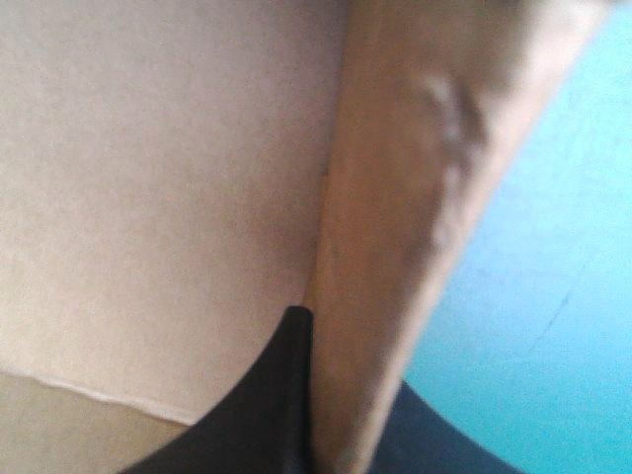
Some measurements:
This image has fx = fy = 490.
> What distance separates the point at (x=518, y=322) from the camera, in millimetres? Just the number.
175
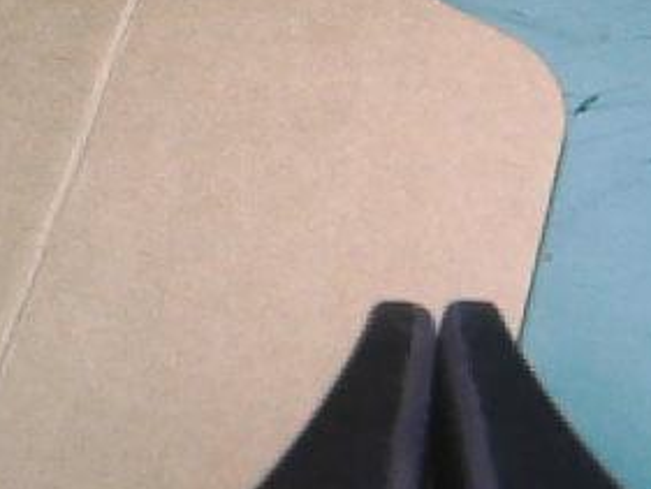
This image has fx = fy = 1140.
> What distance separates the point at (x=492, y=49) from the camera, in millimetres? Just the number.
228
